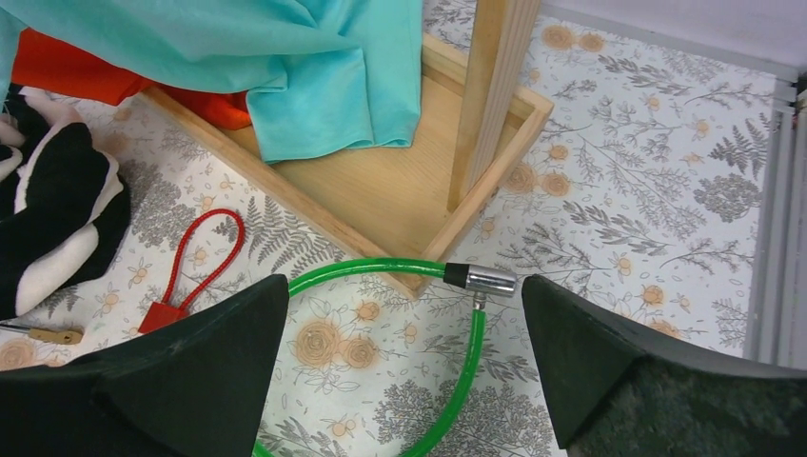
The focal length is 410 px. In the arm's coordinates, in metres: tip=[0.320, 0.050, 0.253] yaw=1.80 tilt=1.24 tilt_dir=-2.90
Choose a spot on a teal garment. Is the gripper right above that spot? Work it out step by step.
Teal garment: at (321, 56)
Going straight down, the gripper lands at: (416, 348)
Error right in the image ≈ -0.099 m
Error up in the image ≈ 0.298 m
Image right, in the arm's axes = (cos(yaw), sin(yaw)) = (cos(1.80), sin(1.80)) = (-0.227, 0.974)
Image up, in the arm's axes = (-sin(yaw), cos(yaw)) = (-0.974, -0.227)
Move = error right × image right + error up × image up = -0.099 × (-0.227, 0.974) + 0.298 × (-0.974, -0.227) = (-0.268, -0.164) m
New position = tip + move = (0.320, 0.050) + (-0.268, -0.164) = (0.052, -0.114) m
Length of the move = √((-0.268)² + (-0.164)²) = 0.314 m
Lined up (within 0.02 m)? 0.314 ≥ 0.02, so no
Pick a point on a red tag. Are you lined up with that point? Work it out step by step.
Red tag: at (161, 314)
Going straight down, the gripper lands at: (416, 348)
Error right in the image ≈ -0.237 m
Error up in the image ≈ 0.029 m
Image right, in the arm's axes = (cos(yaw), sin(yaw)) = (cos(1.80), sin(1.80)) = (-0.227, 0.974)
Image up, in the arm's axes = (-sin(yaw), cos(yaw)) = (-0.974, -0.227)
Move = error right × image right + error up × image up = -0.237 × (-0.227, 0.974) + 0.029 × (-0.974, -0.227) = (0.026, -0.237) m
New position = tip + move = (0.320, 0.050) + (0.026, -0.237) = (0.346, -0.187) m
Length of the move = √(0.026² + (-0.237)²) = 0.238 m
Lined up (within 0.02 m)? 0.238 ≥ 0.02, so no
